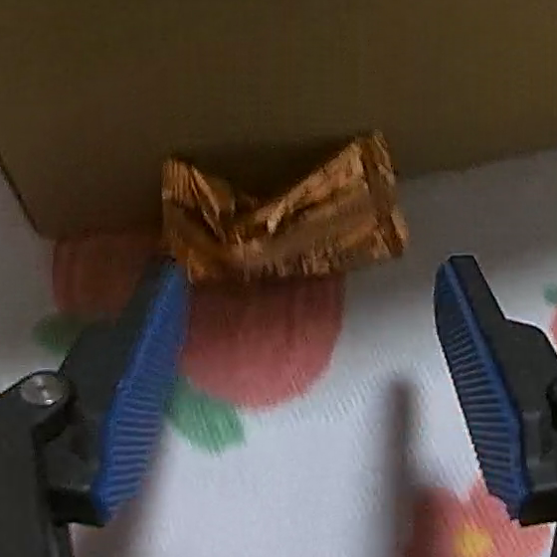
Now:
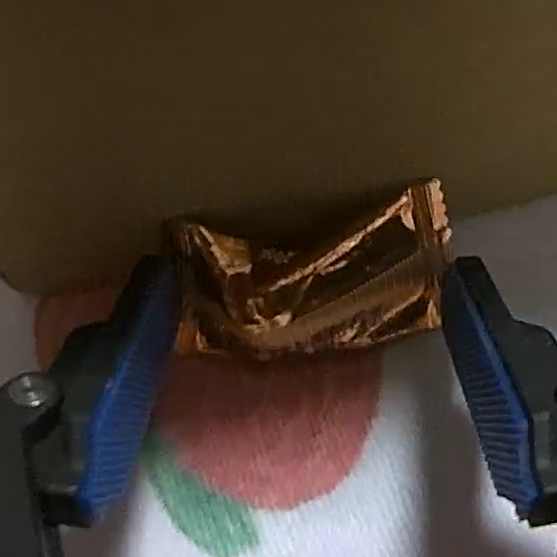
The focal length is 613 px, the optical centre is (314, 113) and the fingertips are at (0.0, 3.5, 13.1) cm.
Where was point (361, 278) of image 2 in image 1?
[322, 211]
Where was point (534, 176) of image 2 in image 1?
[474, 145]
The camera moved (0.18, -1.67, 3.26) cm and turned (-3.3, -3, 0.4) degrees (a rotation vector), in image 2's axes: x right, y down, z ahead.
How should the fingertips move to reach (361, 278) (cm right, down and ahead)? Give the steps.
Same point in image 1: (322, 211)
Lens distortion: small
Without the rotation = (322, 211) rotated by (3.3, 3, -0.4) degrees = (355, 175)
Disparity in y = 175 - 278 = -103 px
Pixels from centre = 175 - 113 = 62 px
Depth = (focal length * move down - pixels from centre * move ahead) / disparity = (613 * (-1.67) - 62 * 3.26) / (-103) = (-1023.71 - 202.12) / (-103) = -1225.83 / (-103) = 11.9 cm
Right of the camera = (x - centre x) * depth / focal length = (361 - 314) * 11.9 / 613 = 0.9 cm
Down from the camera = (y - centre y) * depth / focal length = (278 - 113) * 11.9 / 613 = 3.2 cm
From the fingertips = (right, down, depth) - fingertips = (0.9, 3.2, 11.9) - (0.0, 3.5, 13.1) = (0.9, -0.3, -1.2) cm
Between the fingers? yes
